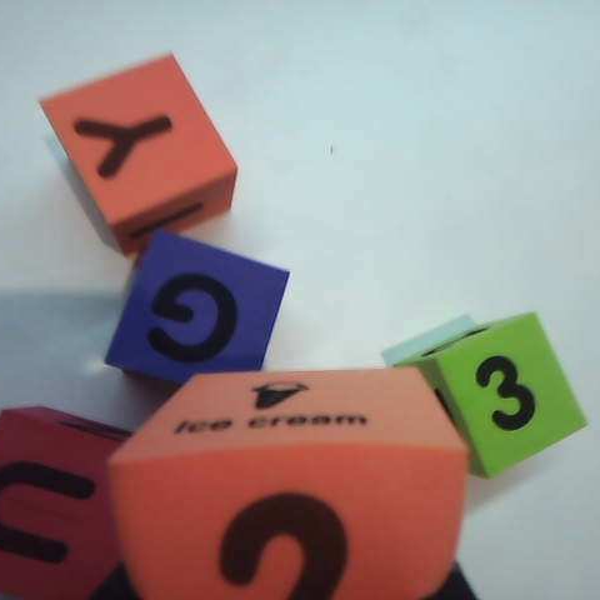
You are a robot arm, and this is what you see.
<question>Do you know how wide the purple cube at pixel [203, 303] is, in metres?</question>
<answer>0.049 m</answer>
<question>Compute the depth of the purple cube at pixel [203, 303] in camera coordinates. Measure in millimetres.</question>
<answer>200 mm</answer>
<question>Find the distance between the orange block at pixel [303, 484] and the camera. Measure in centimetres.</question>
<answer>7.6 cm</answer>
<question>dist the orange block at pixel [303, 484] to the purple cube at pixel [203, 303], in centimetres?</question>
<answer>13.4 cm</answer>
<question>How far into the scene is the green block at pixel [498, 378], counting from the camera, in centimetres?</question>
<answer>22.5 cm</answer>
